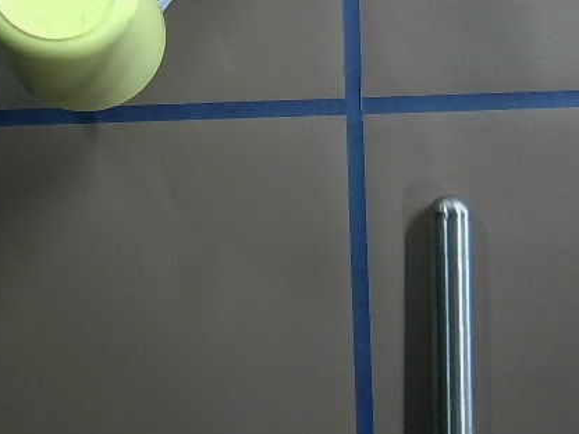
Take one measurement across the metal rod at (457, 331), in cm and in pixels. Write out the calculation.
Real span: about 2.0 cm
Opposite edges: (436, 331), (472, 331)
Span in the image = 472 - 436 = 36 px
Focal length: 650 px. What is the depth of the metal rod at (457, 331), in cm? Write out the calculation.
Distance = focal length * real span / span in the image = 650 * 2.0 / 36 = 36.1 cm
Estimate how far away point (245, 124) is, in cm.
37.8
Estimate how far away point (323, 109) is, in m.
0.377
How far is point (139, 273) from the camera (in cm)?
37.9
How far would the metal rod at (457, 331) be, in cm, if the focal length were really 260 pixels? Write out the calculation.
Distance = focal length * real span / span in the image = 260 * 2.0 / 36 = 14.4 cm
